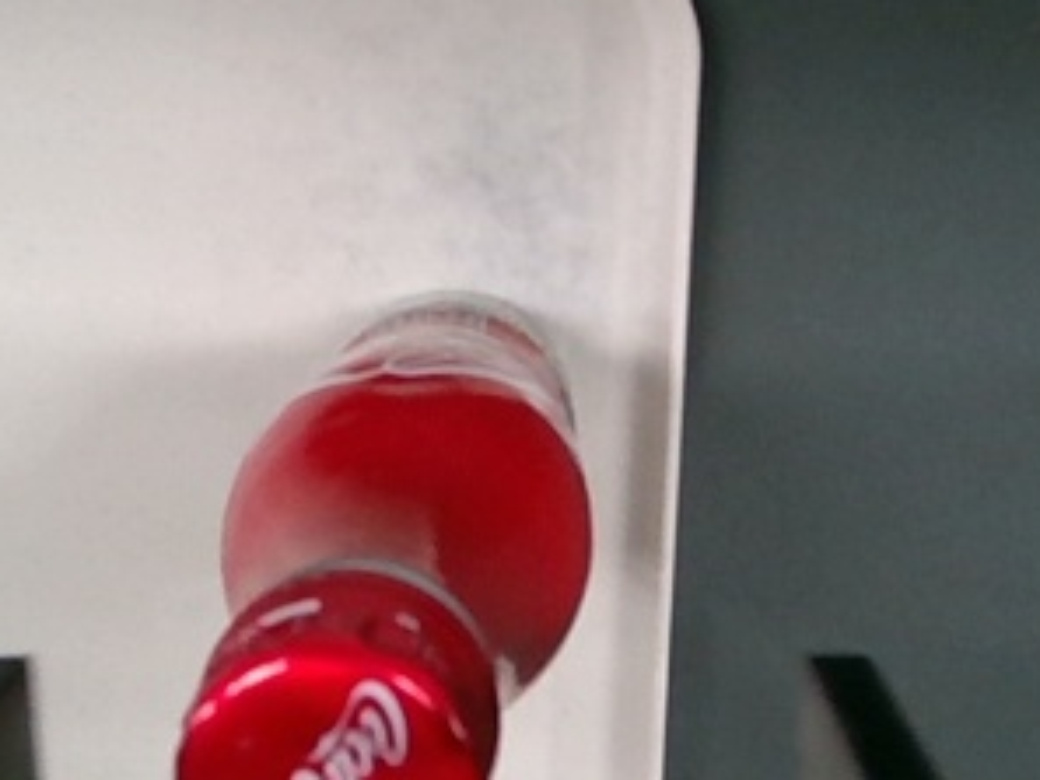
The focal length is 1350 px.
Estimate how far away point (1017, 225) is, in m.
0.297
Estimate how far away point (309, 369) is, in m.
0.296
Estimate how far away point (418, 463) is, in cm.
17.1
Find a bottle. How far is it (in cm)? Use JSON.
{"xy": [407, 519], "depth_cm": 16.2}
